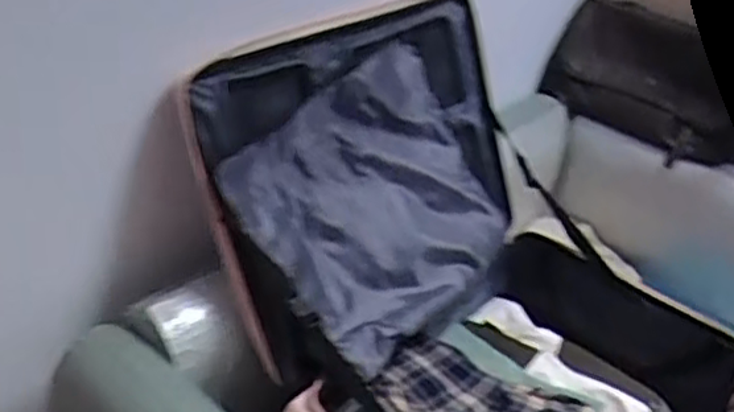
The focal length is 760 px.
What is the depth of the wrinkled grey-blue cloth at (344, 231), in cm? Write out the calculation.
Edge pixels: (309, 97), (467, 314)
True size ≈ 35.5 cm
Apparent size = √((467 − 309)² + (314 − 97)²) = 268 px
Distance from the camera = focal length × true size ÷ apparent size = 760 × 35.5 ÷ 268 = 100.7 cm
